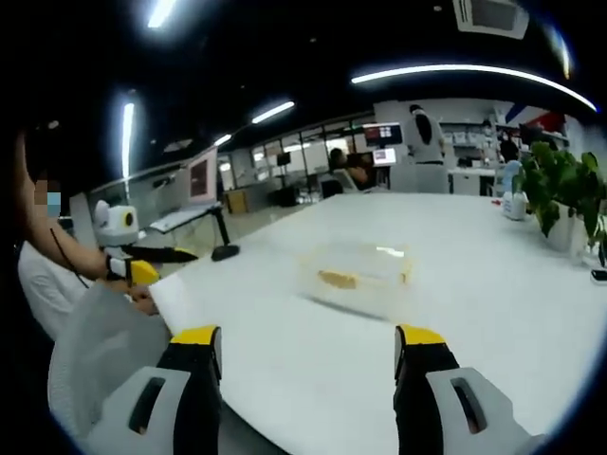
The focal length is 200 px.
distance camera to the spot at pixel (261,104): 395.9 cm
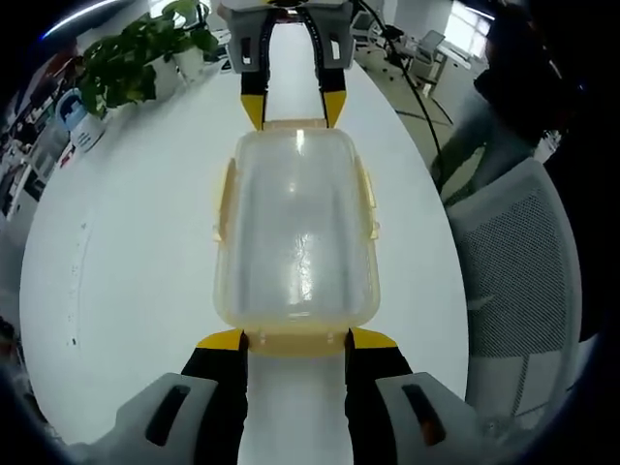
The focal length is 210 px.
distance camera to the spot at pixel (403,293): 19.9 cm
